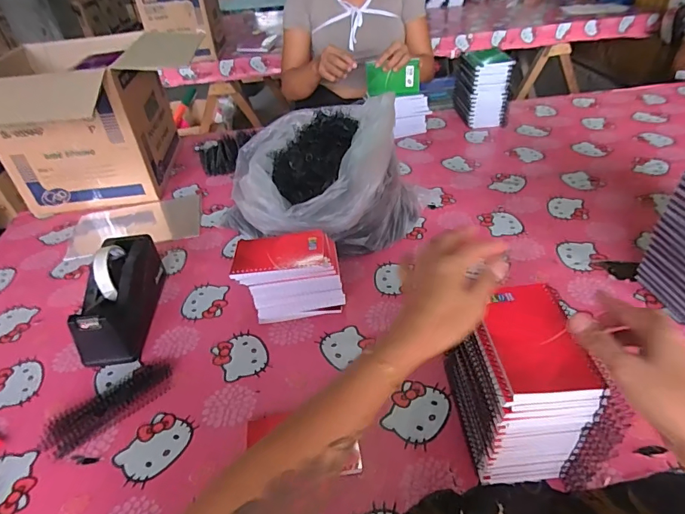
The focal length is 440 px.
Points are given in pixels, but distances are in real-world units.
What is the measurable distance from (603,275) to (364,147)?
1.441 ft

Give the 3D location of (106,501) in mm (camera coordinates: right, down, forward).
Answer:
(-260, 269, 481)

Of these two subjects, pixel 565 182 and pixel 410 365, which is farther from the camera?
pixel 565 182

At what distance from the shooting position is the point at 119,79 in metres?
0.885

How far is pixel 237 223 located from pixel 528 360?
62.9cm

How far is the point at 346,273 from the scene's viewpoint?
0.741m

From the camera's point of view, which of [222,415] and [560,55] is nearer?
[222,415]

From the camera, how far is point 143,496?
0.485 metres

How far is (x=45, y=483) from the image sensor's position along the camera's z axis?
0.506 m

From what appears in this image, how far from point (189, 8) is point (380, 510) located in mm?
2244

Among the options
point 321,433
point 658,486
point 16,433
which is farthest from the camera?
point 16,433

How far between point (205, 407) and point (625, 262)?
0.694 meters

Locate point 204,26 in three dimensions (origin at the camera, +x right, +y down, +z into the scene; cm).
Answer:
(-65.7, -109.8, 208.7)

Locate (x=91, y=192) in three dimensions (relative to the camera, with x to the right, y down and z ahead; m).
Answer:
(-0.575, -0.147, 1.005)

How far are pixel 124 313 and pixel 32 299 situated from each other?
0.938 feet

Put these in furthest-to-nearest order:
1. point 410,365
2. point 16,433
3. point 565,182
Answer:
point 565,182 > point 16,433 > point 410,365

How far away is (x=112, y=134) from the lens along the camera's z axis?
2.978ft

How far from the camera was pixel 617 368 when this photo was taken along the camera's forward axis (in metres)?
0.337

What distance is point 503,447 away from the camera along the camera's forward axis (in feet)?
1.377

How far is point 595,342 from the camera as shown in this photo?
14.04 inches

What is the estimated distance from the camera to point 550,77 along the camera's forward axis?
8.153 ft

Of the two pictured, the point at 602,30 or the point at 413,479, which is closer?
the point at 413,479

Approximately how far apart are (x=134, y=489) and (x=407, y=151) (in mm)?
932
